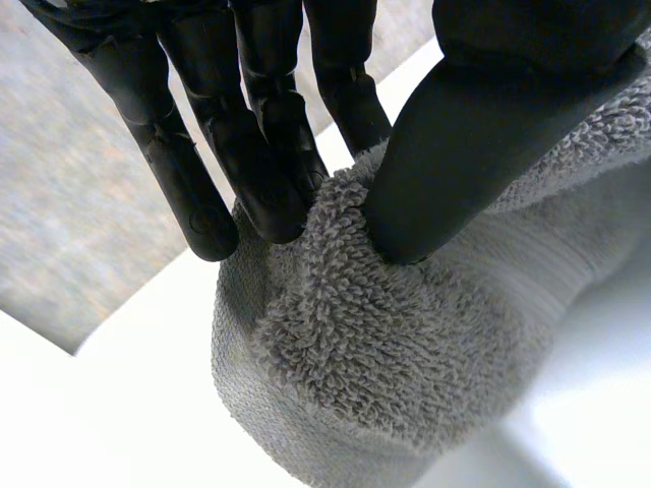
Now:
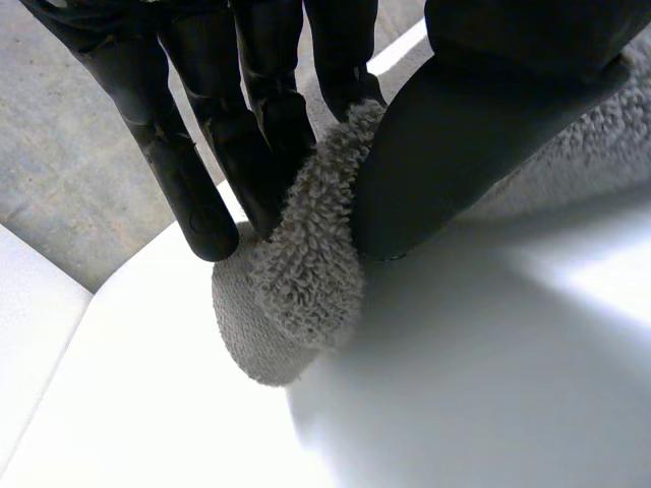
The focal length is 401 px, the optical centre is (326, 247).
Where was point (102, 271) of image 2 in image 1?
[78, 335]
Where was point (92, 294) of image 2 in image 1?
[70, 355]
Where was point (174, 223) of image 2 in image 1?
[140, 293]
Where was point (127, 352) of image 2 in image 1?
[119, 407]
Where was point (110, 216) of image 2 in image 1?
[86, 291]
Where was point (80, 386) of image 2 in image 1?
[83, 435]
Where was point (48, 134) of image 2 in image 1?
[35, 232]
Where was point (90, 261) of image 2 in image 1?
[68, 328]
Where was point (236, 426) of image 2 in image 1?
[202, 449]
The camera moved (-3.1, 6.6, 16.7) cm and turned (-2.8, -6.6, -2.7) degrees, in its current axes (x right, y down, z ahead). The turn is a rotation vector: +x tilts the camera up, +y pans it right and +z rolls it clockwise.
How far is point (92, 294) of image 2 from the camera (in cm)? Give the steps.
Match in image 1: (70, 355)
Lens distortion: small
With the camera's turn undone = (70, 355) rotated by (2.8, 6.6, 2.7) degrees = (129, 318)
Parallax in x = 129 - 92 = 37 px
Pixels from centre = 129 - 326 = -197 px
Depth = (focal length × move right - pixels from centre × move ahead) / parallax = (401 × (-3.1) - (-197) × 16.7) / 37 = (-1243.1 - (-3289.9)) / 37 = 2046.8 / 37 = 55.3 cm
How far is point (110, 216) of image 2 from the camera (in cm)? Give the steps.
Match in image 1: (86, 291)
Lens distortion: small
With the camera's turn undone = (86, 291) rotated by (2.8, 6.6, 2.7) degrees = (144, 260)
Parallax in y = 260 - 216 = 44 px
Pixels from centre = 260 - 247 = 13 px
Depth = (focal length × move down - pixels from centre × move ahead) / parallax = (401 × 6.6 - 13 × 16.7) / 44 = (2646.6 - 217.1) / 44 = 2429.5 / 44 = 55.2 cm
